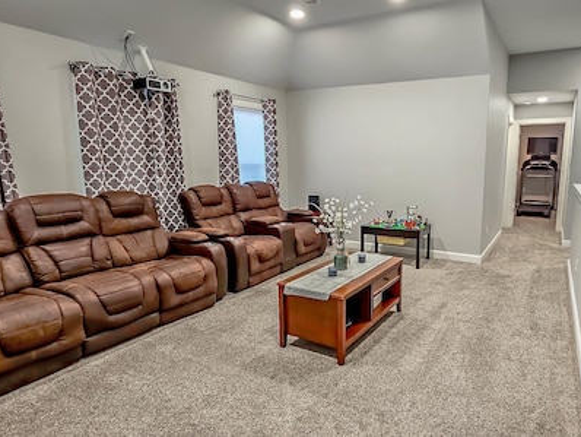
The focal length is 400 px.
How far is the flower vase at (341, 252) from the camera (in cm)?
315.8
